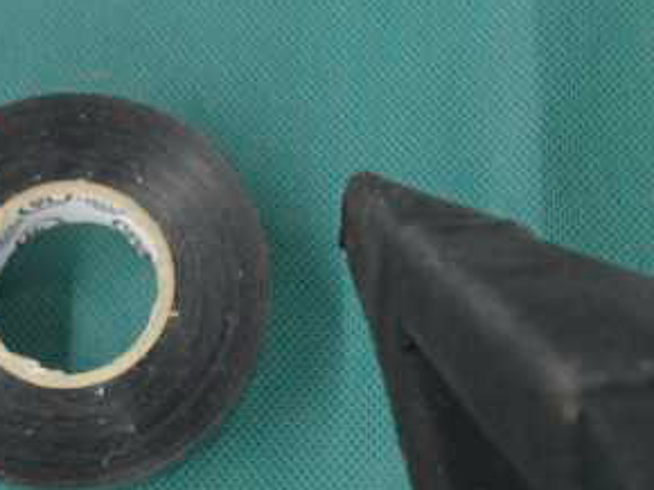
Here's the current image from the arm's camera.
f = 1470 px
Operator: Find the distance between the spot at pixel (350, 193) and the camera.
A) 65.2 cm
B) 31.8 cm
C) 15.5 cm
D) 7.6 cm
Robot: C) 15.5 cm
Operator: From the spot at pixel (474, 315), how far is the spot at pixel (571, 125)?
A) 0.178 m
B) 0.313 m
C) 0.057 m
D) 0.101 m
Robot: A) 0.178 m
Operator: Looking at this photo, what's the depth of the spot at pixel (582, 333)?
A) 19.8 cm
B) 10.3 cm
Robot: B) 10.3 cm
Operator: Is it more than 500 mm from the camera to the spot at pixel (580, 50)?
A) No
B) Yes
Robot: A) No
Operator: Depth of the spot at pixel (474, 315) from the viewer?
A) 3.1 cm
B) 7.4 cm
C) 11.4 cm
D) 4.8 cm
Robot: C) 11.4 cm
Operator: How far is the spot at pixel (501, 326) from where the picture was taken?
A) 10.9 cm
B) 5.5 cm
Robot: A) 10.9 cm
